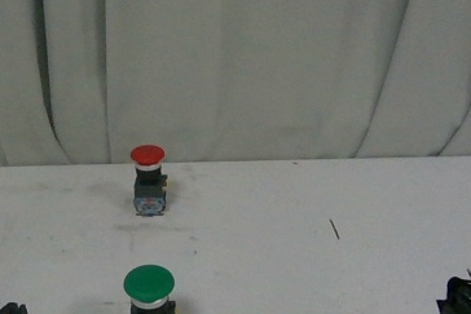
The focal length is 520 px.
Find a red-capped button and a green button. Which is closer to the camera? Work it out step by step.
Red-capped button: pixel (148, 154), depth ≈ 56.7 cm
Green button: pixel (148, 283), depth ≈ 38.3 cm
Compare the depths: 38.3 < 56.7
Closer: green button
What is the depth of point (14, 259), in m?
0.53
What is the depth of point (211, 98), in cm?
64.0
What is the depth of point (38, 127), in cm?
66.0
